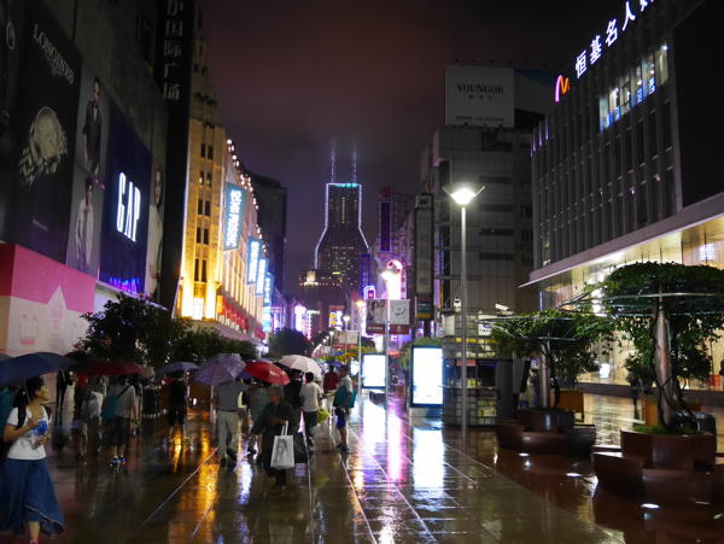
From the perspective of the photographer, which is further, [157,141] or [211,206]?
[211,206]

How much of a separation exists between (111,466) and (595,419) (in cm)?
1813

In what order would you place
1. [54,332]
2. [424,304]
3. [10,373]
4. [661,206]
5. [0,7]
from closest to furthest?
[10,373] < [0,7] < [54,332] < [661,206] < [424,304]

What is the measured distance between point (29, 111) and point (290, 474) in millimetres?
18228

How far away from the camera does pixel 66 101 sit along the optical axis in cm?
2766

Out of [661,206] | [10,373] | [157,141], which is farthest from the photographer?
[157,141]

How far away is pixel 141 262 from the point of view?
4234 cm

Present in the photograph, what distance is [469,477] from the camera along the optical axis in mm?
11883

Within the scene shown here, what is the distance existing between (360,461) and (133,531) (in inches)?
260

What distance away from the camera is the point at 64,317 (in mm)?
26703

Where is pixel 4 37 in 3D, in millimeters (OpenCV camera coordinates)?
(-11333, -7415, 21312)

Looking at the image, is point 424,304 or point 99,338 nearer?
point 99,338

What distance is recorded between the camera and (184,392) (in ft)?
63.5

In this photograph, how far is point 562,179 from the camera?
5681 centimetres

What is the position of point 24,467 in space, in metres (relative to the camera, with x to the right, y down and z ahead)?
(-3.57, 2.07, 7.12)

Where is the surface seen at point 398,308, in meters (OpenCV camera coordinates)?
(1.92, 1.89, 35.12)

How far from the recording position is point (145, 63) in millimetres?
43688

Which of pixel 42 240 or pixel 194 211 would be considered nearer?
pixel 42 240

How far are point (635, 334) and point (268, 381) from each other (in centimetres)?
711

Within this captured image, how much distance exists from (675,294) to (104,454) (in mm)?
11985

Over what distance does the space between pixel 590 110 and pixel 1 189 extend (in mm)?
42971

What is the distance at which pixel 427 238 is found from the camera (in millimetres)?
67500

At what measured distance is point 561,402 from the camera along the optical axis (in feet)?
76.3
